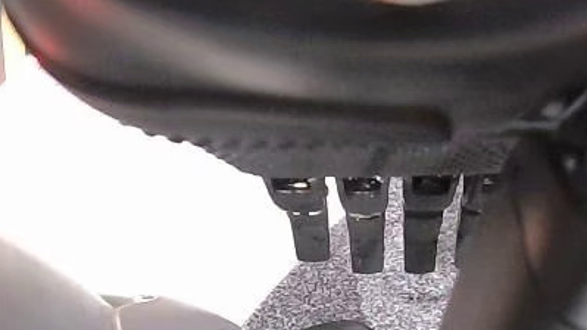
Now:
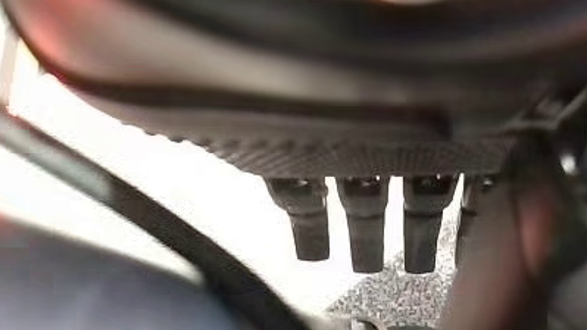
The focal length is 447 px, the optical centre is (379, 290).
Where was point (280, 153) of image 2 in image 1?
on the gripper
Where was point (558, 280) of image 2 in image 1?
on the gripper
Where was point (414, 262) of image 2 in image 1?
on the gripper
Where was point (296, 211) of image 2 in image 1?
on the gripper
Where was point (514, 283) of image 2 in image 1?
on the gripper
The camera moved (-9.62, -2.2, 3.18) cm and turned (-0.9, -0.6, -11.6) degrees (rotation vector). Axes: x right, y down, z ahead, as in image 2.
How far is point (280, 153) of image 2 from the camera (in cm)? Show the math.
Match in image 1: it moves with the camera, so can't triangulate
Estimated depth ≈ 7.6 cm
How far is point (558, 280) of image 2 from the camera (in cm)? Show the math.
Match in image 1: it moves with the camera, so can't triangulate
Estimated depth ≈ 6.5 cm
